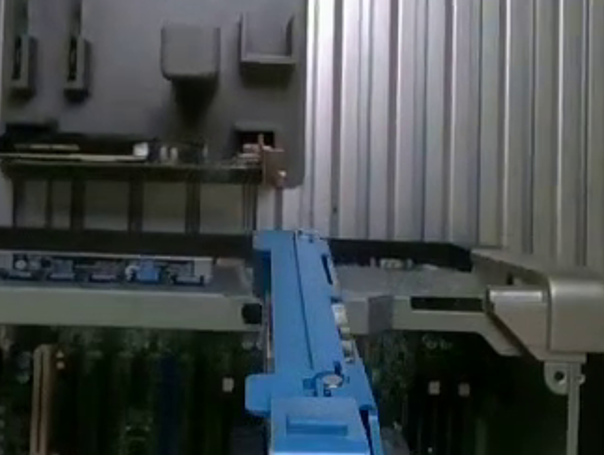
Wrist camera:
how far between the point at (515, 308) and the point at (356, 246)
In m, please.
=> Approximately 0.156 meters
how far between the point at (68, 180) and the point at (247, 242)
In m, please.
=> Approximately 0.129 meters
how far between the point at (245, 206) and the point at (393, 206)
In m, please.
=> Approximately 0.103 meters
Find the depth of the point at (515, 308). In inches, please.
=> Approximately 14.4 inches
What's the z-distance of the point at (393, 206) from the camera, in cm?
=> Approximately 52.1 centimeters
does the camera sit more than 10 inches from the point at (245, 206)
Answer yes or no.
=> Yes
